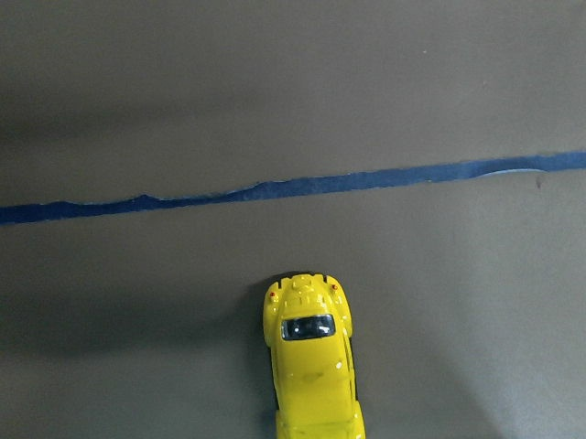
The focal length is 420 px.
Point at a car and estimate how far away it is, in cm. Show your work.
Position in the image: (306, 313)
Edge pixels: (271, 363), (351, 354)
Size in the image = √((351 - 271)² + (363 - 354)²) = 81 px
Physical size ≈ 3.9 cm
Depth = focal length · physical size / size in the image = 420 · 3.9 / 81 = 20.2 cm
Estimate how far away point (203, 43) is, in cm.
22.5
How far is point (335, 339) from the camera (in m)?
0.201
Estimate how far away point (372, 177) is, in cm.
23.2
